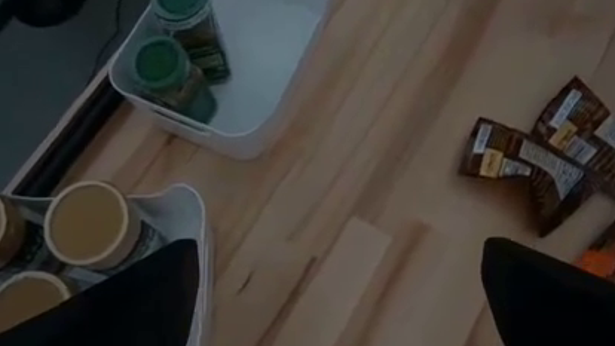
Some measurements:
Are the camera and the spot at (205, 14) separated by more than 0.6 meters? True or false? false
